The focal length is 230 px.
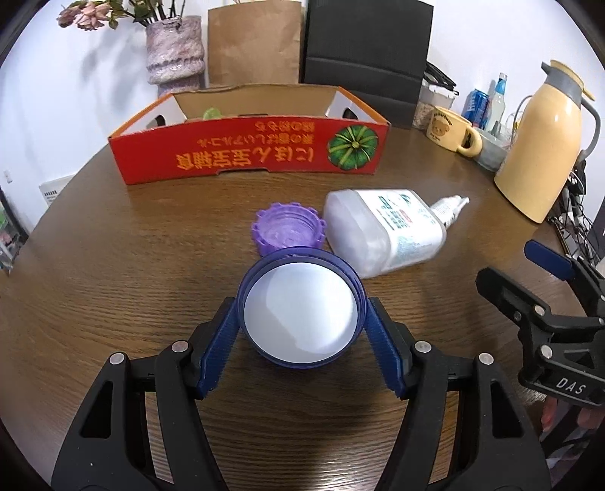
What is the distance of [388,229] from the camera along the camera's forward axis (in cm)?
14.1

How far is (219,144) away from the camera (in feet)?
0.702

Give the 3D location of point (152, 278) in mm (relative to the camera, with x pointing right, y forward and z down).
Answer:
(-113, 150, 30)

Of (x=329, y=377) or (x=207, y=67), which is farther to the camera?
(x=207, y=67)

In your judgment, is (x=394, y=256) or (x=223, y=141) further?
(x=223, y=141)

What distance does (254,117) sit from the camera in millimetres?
198

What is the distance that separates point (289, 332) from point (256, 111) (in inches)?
15.95

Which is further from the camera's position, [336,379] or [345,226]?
[345,226]

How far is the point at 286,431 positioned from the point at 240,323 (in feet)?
0.219

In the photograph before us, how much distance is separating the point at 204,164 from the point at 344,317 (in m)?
0.211

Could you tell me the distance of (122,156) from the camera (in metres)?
0.195

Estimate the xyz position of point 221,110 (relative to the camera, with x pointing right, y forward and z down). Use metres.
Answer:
(-0.150, 0.371, -0.243)

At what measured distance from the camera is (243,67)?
372 mm

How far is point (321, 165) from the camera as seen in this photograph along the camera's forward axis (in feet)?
0.828

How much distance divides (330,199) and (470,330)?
15.2 cm

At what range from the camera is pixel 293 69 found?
38.2 centimetres

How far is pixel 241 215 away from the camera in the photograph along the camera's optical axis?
0.202 meters

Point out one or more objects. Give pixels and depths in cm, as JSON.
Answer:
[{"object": "brown table", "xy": [114, 264], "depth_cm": 15.2}, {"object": "ribbed light-purple cap", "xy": [288, 232], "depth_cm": 16.8}]
